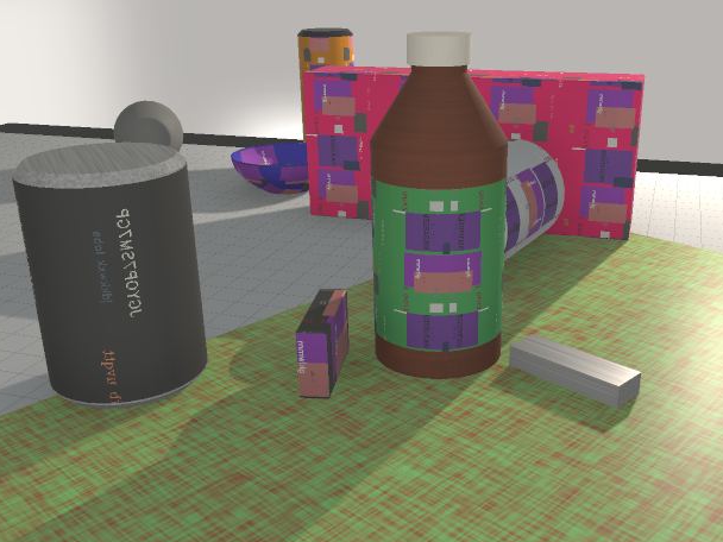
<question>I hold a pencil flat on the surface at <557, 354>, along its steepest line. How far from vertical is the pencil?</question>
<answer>Roughly 90°.</answer>
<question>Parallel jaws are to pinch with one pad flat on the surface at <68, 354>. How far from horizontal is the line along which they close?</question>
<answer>Roughly 0°.</answer>
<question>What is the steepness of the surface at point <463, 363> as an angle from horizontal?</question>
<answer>Roughly 90°.</answer>
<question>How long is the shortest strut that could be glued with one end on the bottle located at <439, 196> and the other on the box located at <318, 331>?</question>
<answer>Roughly 14 millimeters.</answer>
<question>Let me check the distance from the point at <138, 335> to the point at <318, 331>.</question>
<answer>Roughly 79 millimeters.</answer>
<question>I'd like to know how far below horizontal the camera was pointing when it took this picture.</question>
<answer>Roughly 20°.</answer>
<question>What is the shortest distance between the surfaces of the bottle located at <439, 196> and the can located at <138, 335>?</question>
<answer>Roughly 85 millimeters.</answer>
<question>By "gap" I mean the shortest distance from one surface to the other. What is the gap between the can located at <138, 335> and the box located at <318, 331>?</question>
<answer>Roughly 51 millimeters.</answer>
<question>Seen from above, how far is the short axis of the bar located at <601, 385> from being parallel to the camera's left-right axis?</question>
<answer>Roughly 41°.</answer>
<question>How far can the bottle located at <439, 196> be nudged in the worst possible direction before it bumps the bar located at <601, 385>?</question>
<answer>Roughly 7 millimeters.</answer>
